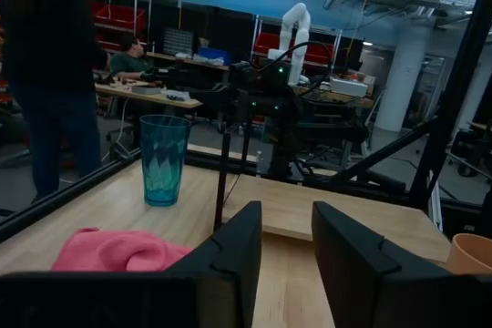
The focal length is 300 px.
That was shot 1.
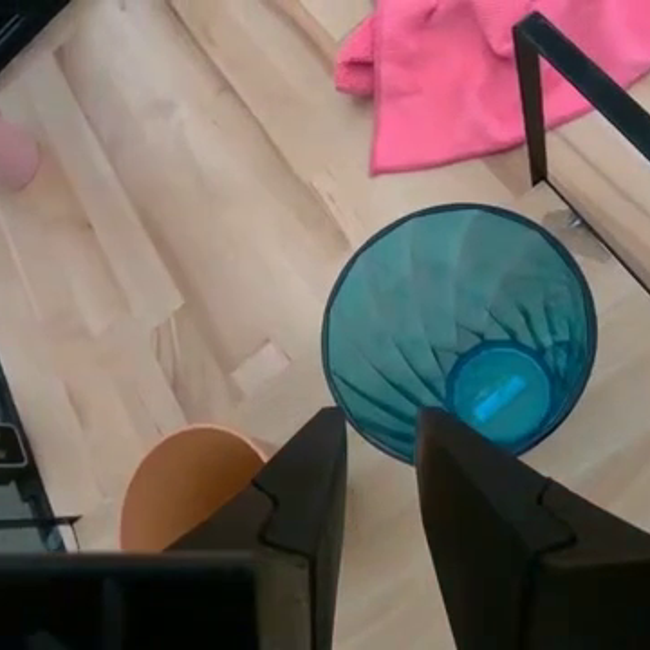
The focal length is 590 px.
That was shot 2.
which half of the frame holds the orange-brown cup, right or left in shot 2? Left
